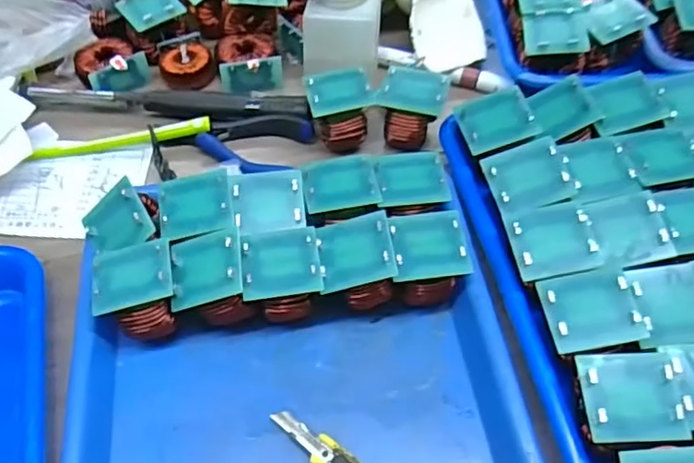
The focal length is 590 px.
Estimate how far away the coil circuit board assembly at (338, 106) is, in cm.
43.5
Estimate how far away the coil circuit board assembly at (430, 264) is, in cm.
36.6
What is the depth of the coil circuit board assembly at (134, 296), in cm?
35.7
